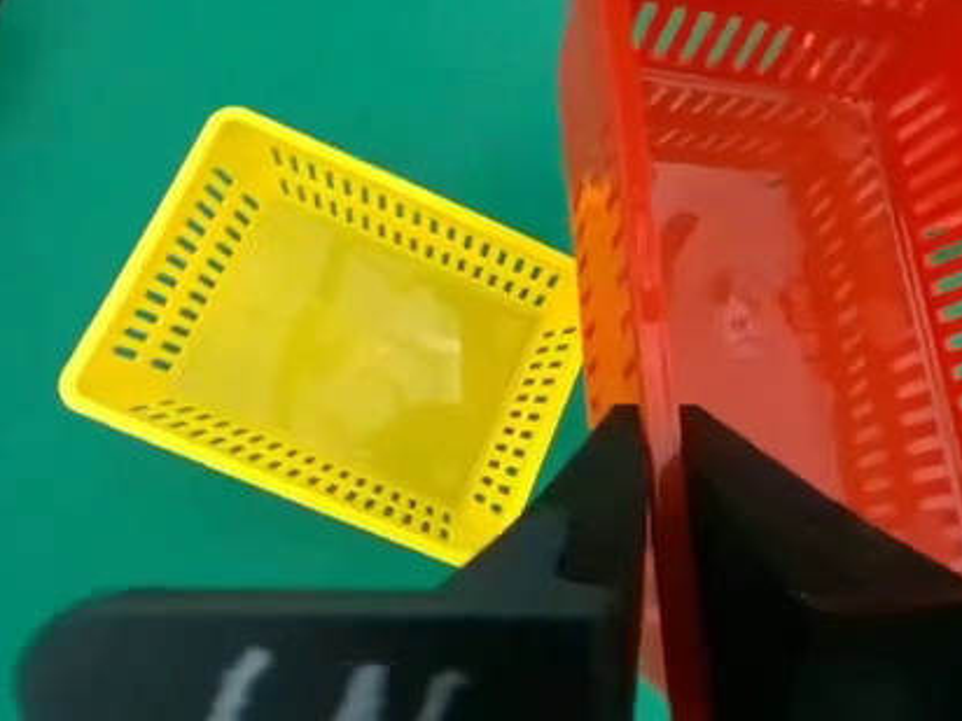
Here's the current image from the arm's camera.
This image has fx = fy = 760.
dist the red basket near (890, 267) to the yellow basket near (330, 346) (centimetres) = 21.9
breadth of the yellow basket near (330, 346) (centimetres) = 15.2
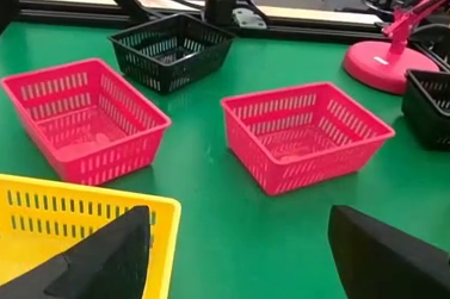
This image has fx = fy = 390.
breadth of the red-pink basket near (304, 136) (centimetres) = 15.9
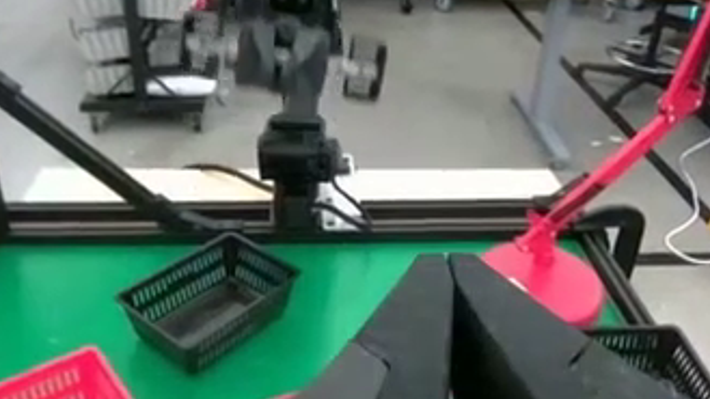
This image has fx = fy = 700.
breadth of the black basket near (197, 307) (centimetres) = 15.3
